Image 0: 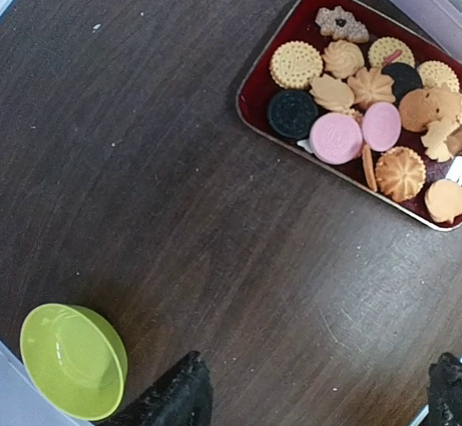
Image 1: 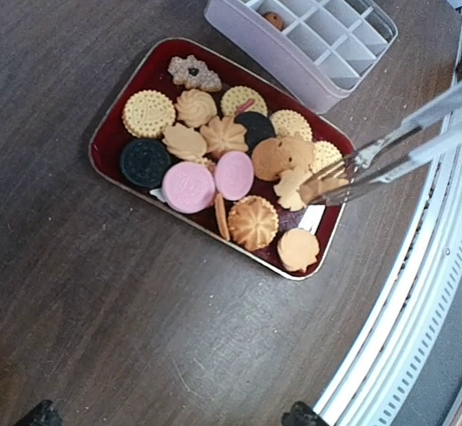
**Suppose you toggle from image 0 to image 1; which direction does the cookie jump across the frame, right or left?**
left

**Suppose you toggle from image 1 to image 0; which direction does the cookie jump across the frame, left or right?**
right

